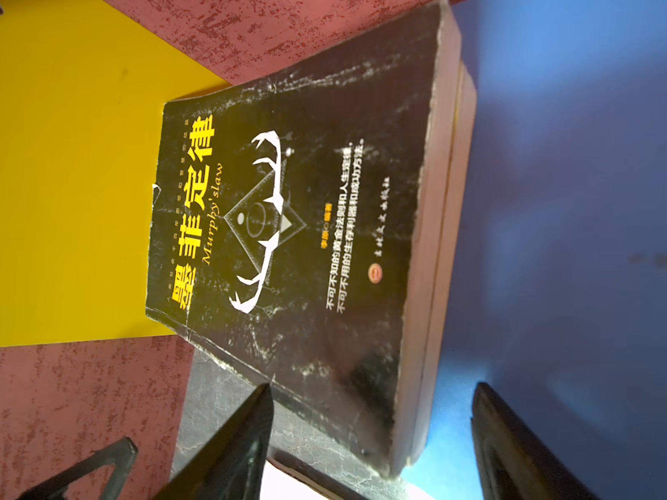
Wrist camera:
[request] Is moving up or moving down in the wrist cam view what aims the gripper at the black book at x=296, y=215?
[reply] up
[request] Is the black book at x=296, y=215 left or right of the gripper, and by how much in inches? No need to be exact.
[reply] left: 1
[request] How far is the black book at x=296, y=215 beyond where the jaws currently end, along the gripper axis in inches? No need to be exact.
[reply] 2
